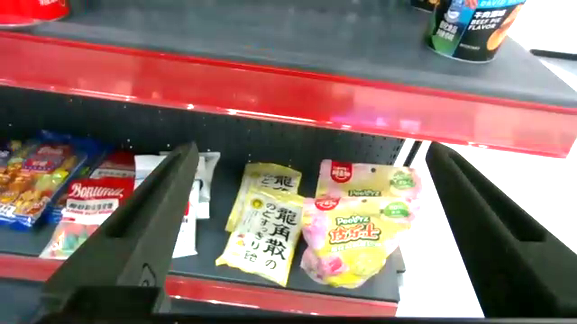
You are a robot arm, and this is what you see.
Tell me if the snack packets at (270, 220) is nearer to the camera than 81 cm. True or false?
true
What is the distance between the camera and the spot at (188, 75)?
22.3 cm
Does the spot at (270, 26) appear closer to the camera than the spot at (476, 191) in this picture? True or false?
false
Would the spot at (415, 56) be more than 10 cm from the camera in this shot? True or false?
true
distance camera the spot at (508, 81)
24.4 cm
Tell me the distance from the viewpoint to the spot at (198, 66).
22.0 cm
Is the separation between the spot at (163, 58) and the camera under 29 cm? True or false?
true
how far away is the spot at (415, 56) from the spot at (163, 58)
21.1 cm
